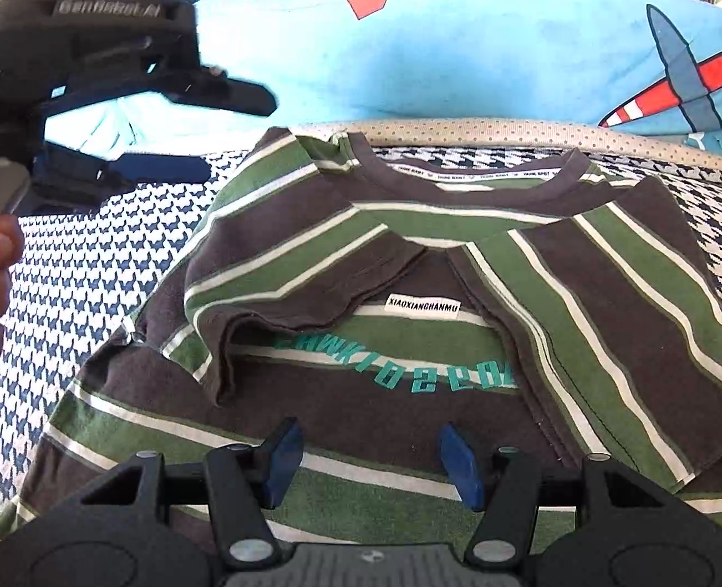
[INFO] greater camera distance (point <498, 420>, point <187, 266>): point <187, 266>
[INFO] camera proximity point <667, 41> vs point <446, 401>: point <446, 401>
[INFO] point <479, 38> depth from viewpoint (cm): 30.9
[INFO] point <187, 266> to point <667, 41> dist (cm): 44.3
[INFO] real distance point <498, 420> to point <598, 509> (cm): 10.1
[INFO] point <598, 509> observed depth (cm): 5.8
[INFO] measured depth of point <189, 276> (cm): 24.2
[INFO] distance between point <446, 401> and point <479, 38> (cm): 31.7
